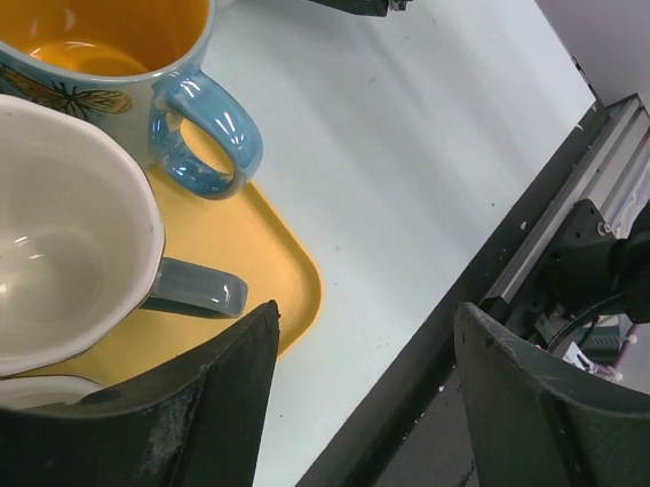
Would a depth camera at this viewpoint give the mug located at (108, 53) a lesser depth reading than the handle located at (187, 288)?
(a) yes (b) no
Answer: (b) no
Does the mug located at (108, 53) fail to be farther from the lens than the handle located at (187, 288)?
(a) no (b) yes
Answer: (a) no
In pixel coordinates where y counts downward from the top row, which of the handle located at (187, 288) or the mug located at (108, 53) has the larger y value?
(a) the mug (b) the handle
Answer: (b) the handle
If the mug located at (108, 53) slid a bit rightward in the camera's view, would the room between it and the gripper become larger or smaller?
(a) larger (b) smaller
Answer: (b) smaller
